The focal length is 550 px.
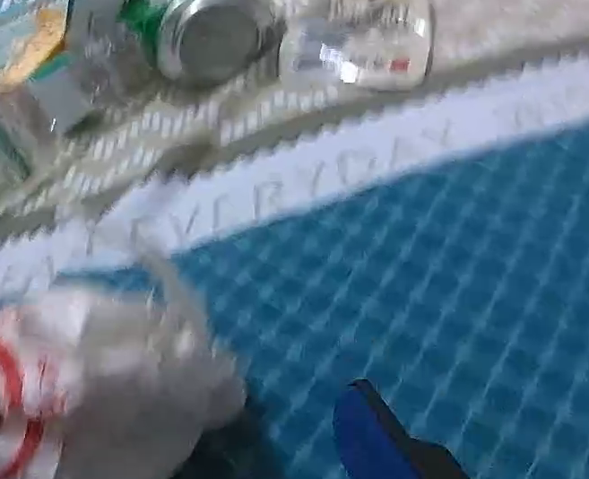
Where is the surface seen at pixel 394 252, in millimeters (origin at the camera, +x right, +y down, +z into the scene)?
(34, 4, 188)

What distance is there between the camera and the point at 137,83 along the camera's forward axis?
1.006ft

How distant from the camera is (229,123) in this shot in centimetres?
27.2

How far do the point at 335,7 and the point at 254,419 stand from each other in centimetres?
22.2

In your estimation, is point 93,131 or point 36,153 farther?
point 93,131

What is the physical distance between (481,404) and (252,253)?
101 mm

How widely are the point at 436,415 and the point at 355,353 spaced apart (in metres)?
0.033

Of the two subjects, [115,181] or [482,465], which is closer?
[482,465]

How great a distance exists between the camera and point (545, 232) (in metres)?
0.174

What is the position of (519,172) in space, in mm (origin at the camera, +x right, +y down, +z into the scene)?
(85, -24, 194)

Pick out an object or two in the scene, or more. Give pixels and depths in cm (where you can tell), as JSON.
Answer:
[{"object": "crumpled white-and-red wrapper", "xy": [94, 410], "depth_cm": 11.6}, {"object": "crushed clear cup", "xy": [359, 42]}]

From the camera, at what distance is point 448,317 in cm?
16.5

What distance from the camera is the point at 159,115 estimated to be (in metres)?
0.305

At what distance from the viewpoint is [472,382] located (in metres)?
0.149

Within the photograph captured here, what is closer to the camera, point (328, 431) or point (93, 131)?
point (328, 431)

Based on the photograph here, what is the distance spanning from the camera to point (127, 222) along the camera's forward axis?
0.241 meters

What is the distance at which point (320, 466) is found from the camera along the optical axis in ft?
0.477
